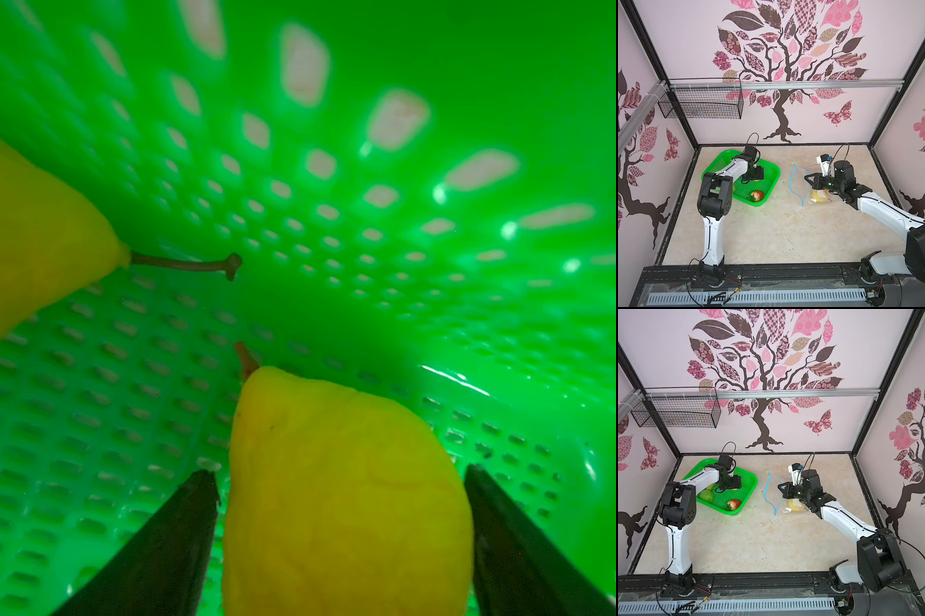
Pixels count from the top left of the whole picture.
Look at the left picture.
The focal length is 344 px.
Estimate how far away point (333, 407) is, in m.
0.082
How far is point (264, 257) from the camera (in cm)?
8.9
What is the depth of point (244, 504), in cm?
7.5
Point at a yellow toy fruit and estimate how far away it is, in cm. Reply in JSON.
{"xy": [343, 512], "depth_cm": 6.9}
